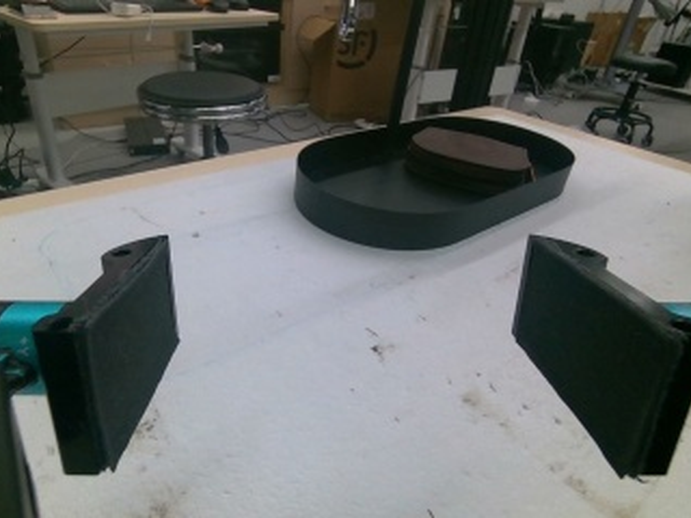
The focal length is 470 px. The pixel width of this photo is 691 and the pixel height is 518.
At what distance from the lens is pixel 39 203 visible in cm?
33.3

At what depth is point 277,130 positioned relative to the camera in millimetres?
2497

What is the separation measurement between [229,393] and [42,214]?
0.729 ft

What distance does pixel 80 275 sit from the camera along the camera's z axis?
269 millimetres

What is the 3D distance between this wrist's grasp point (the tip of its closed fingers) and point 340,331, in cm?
14.6

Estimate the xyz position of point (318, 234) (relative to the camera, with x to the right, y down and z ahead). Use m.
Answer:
(-0.020, -0.018, 0.342)

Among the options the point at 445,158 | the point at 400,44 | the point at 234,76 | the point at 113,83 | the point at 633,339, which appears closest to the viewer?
the point at 633,339

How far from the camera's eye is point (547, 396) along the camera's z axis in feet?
0.772

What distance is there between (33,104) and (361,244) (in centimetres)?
160.2

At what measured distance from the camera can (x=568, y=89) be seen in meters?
3.797

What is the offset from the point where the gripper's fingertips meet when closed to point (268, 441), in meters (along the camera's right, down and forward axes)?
(-0.032, 0.068, 0.079)

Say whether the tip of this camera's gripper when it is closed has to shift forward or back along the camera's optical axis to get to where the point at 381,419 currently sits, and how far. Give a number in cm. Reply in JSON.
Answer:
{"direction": "forward", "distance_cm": 9.7}

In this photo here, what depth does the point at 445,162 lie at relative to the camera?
439 mm

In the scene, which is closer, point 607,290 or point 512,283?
point 607,290

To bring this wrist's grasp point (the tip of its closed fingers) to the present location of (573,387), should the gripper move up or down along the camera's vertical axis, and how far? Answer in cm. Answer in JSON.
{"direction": "down", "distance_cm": 1.7}

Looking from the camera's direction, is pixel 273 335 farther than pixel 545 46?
No

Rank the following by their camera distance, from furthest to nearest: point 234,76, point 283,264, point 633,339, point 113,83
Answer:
point 113,83 > point 234,76 > point 283,264 > point 633,339

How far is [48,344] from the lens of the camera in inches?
2.56

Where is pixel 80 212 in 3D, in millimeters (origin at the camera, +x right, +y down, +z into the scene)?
(-196, -34, 330)

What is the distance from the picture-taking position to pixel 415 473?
19.0cm

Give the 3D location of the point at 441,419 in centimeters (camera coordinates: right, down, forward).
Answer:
(4.2, 7.2, 21.4)

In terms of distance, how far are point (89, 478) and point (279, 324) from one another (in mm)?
115

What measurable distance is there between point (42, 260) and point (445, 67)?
8.370 ft

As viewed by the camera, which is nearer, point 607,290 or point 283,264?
point 607,290

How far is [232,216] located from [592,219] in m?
0.302

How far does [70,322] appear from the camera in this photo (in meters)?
0.067

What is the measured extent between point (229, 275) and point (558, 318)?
0.221 m
